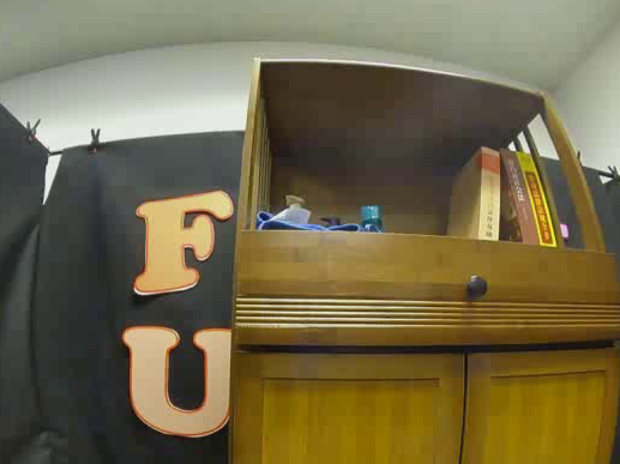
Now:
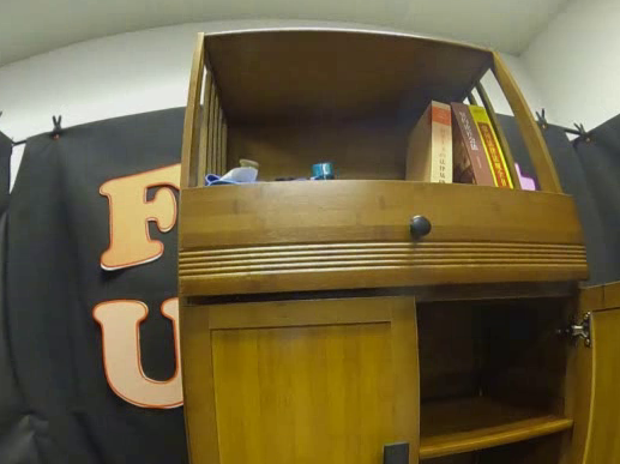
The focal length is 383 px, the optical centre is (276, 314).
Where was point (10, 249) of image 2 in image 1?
[41, 264]
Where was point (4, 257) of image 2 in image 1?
[34, 270]
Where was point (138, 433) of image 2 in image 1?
[156, 456]
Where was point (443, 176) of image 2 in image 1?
[490, 228]
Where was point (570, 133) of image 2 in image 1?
[603, 176]
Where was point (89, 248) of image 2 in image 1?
[122, 270]
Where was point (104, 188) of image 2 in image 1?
[142, 210]
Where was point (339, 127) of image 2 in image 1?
[384, 166]
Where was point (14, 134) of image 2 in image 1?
[51, 144]
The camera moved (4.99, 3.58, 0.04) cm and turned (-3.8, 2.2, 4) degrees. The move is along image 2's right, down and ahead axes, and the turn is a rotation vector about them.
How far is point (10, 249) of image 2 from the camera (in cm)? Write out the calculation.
Match in image 1: (41, 264)
Lens distortion: too large to triangulate
Estimated depth: about 89.6 cm
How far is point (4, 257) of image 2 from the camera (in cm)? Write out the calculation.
Match in image 1: (34, 270)
Lens distortion: too large to triangulate
Estimated depth: about 87.8 cm
